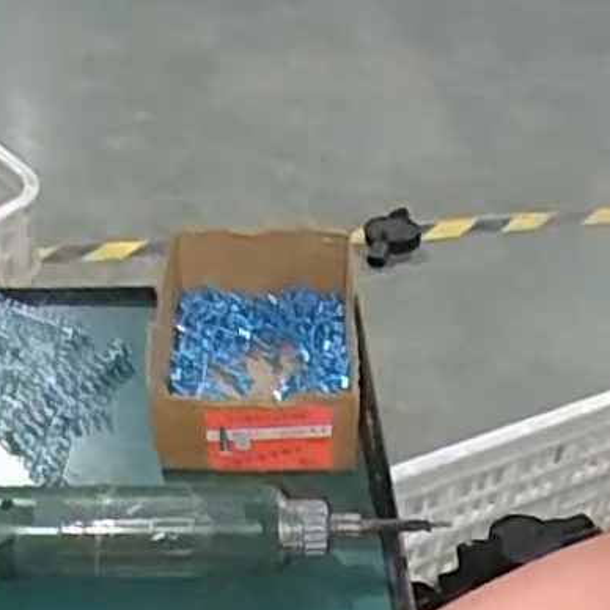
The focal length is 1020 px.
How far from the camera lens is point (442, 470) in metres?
1.031

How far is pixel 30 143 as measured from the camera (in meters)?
2.601

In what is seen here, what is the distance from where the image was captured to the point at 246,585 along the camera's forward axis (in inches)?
18.01

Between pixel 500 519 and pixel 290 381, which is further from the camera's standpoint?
pixel 500 519

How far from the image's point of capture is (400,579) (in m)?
0.473

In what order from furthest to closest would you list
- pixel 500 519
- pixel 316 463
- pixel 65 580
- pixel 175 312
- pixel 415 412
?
pixel 415 412 → pixel 500 519 → pixel 175 312 → pixel 316 463 → pixel 65 580

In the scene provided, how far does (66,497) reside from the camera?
45.5 centimetres

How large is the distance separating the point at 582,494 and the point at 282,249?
789 mm

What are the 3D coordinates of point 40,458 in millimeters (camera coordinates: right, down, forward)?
(-138, 80, 521)

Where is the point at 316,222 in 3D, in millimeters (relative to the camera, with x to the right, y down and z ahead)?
(30, -217, 2710)

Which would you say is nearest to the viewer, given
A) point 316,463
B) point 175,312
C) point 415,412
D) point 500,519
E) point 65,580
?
point 65,580

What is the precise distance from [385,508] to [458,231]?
181.3 centimetres

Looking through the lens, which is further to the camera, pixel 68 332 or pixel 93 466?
pixel 68 332

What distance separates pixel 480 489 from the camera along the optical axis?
1.093m

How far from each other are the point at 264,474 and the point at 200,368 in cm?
7.9

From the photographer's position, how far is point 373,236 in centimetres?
215.8

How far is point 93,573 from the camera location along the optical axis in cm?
44.9

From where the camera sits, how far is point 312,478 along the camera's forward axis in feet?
1.699

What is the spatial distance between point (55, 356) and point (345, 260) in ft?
0.567

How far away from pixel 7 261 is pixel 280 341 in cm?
71.1

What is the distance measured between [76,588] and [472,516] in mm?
759

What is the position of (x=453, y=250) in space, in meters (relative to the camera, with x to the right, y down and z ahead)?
(0.308, -0.112, 2.143)
